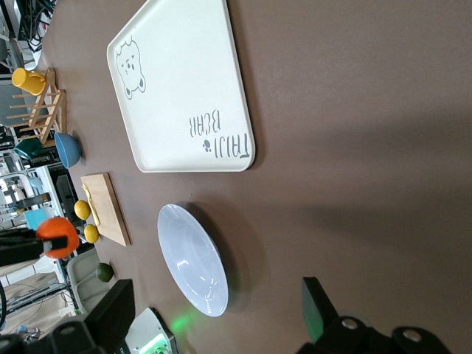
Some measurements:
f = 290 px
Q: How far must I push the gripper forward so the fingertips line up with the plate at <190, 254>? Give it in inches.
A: Close to 15.4 inches.
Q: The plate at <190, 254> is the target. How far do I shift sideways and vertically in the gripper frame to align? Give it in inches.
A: It's 3.1 inches left and 5.4 inches down in the gripper's frame.
